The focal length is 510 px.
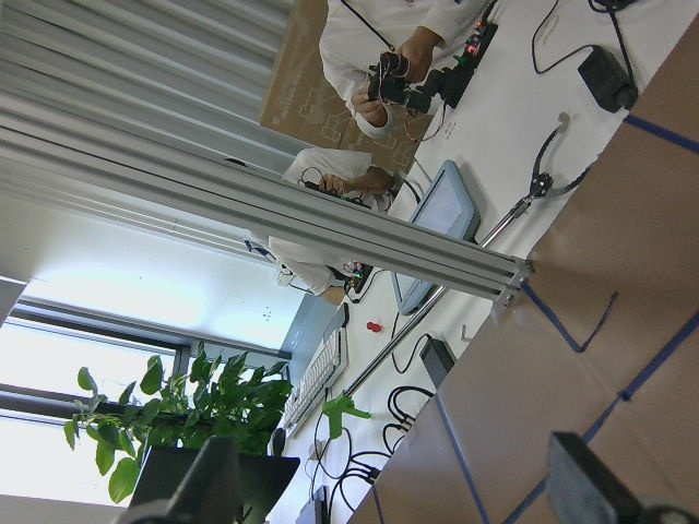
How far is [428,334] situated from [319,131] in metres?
2.21

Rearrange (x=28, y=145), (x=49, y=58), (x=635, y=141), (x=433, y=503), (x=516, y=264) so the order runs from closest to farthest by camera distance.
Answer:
(x=28, y=145) < (x=635, y=141) < (x=516, y=264) < (x=433, y=503) < (x=49, y=58)

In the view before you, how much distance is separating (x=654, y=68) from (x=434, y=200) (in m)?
0.49

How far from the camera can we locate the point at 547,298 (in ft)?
2.09

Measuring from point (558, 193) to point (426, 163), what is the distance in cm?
51.3

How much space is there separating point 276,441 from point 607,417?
1348 mm

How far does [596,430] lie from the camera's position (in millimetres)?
524

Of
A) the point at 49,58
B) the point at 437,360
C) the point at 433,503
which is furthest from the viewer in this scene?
the point at 49,58

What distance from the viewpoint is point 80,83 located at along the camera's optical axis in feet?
10.31

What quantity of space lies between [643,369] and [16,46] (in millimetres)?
3663

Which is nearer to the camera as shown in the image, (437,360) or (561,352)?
(561,352)

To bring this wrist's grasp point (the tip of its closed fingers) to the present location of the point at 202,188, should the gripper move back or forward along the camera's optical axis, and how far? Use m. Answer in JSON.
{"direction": "forward", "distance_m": 0.373}

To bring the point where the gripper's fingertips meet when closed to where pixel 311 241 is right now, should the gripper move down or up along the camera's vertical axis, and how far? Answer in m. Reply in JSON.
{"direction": "up", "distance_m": 0.081}

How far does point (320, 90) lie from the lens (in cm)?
286.5

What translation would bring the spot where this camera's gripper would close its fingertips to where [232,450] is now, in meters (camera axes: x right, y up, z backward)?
(-0.045, 0.006, 0.021)

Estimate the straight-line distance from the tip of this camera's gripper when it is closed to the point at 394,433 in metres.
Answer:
0.88

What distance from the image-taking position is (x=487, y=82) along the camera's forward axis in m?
1.08

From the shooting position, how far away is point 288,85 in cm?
283.3

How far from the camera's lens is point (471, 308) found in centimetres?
90.4

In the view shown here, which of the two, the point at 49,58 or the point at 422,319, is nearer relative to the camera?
the point at 422,319

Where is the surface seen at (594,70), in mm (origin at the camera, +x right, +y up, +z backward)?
(354, 280, -739)

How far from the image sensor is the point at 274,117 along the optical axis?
2.90 meters

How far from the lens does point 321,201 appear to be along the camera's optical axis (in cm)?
57.1

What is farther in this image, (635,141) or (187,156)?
(635,141)

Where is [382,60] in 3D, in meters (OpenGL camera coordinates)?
(0.074, 0.484, -1.220)

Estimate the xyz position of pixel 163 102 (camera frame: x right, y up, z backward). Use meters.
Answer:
(-1.206, 1.024, -3.248)

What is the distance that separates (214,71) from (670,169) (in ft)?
10.28
